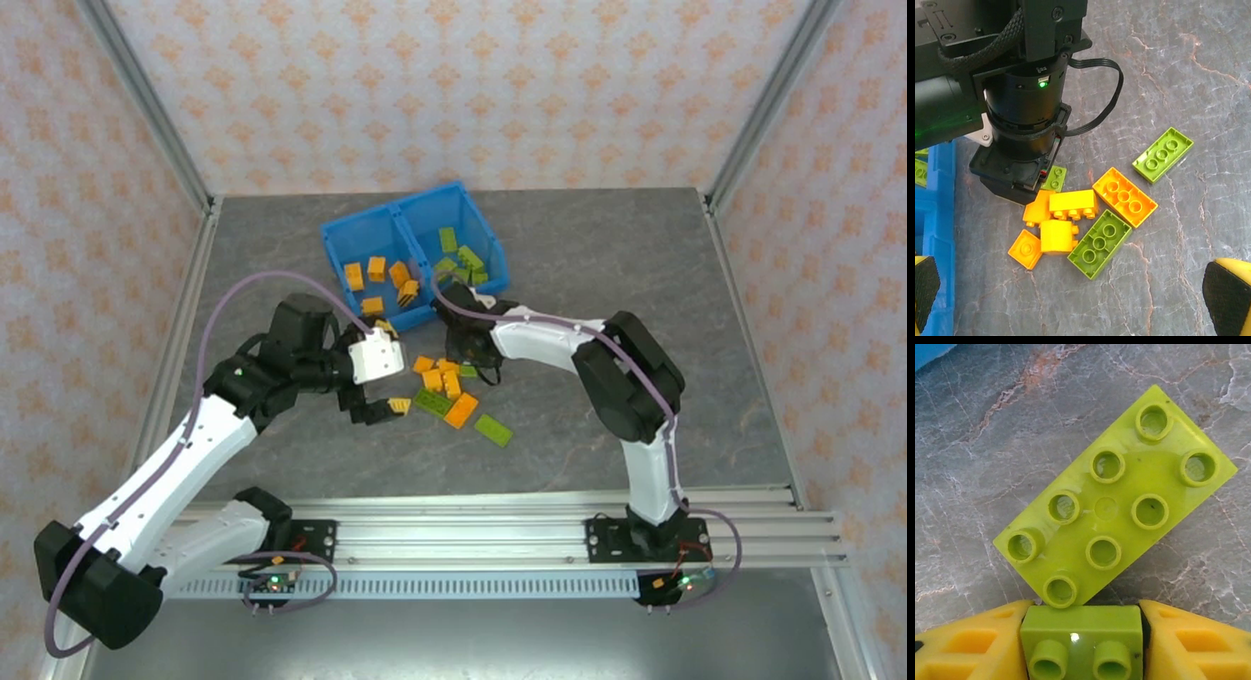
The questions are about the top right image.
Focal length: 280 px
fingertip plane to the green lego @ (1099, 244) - 15.3cm
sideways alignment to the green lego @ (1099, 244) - right 2.9cm
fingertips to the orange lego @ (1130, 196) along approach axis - 17.8cm
